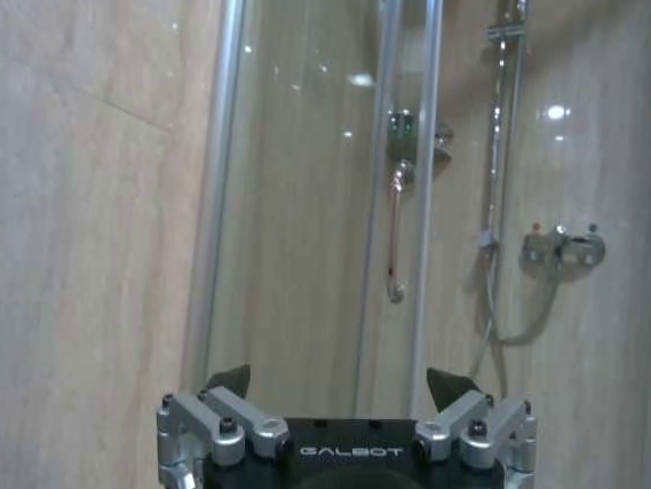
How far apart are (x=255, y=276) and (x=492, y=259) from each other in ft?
2.764

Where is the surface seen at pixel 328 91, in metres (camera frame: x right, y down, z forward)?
(0.006, -0.195, 0.636)

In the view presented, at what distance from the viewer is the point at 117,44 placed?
61.6 cm

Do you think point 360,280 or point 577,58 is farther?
point 577,58

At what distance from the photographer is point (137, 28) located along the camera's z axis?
64.2 cm

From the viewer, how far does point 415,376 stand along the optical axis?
0.529 m

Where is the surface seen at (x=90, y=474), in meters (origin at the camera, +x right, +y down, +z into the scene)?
(-0.386, 0.284, 0.599)

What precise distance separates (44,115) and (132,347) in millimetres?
306

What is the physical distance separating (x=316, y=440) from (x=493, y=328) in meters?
1.189

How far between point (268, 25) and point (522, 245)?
2.963 feet

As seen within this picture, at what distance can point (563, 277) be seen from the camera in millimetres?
1098

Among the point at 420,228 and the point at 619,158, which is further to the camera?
the point at 619,158

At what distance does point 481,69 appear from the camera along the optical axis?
131.0cm

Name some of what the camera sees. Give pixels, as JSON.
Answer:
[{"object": "glass shower door", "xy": [397, 227]}]

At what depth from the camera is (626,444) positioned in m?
0.971

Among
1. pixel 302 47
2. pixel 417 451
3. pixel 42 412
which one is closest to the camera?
pixel 417 451

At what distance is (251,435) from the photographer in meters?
0.130

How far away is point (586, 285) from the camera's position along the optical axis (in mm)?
1066
